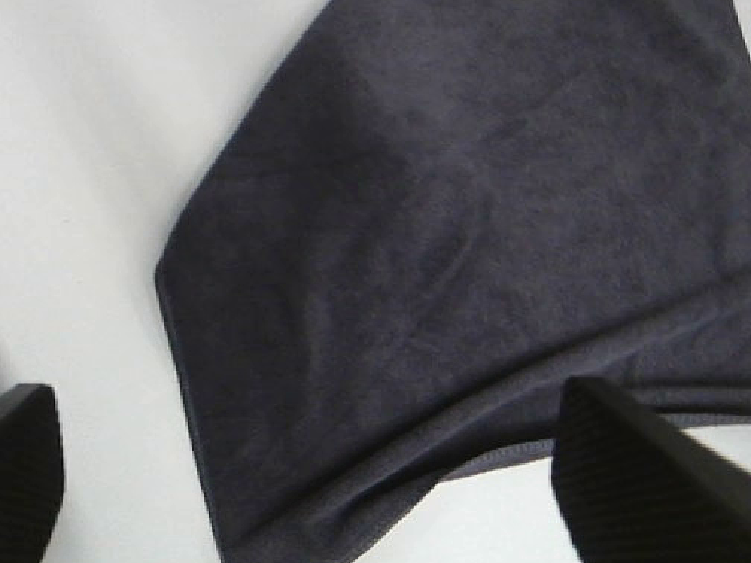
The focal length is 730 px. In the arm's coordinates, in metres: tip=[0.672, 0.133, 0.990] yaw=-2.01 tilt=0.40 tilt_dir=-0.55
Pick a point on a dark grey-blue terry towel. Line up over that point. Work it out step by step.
Dark grey-blue terry towel: pixel (499, 183)
Spot straight below the gripper: (272, 319)
Gap right in the picture: about 0.120 m
Gap up in the picture: about 0.073 m
Picture right, in the arm's axes = (cos(yaw), sin(yaw)) = (cos(-2.01), sin(-2.01)) = (-0.425, -0.905)
Picture up, in the arm's axes = (-sin(yaw), cos(yaw)) = (0.905, -0.425)
Move = gap right * picture right + gap up * picture up = 0.120 * (-0.425, -0.905) + 0.073 * (0.905, -0.425) = (0.015, -0.140) m
New position = tip + move = (0.672, 0.133) + (0.015, -0.140) = (0.687, -0.007) m
Length of the move = sqrt(0.015^2 + (-0.140)^2) = 0.141 m
Lined up already (within 0.02 m)? 0.141 >= 0.02, so no
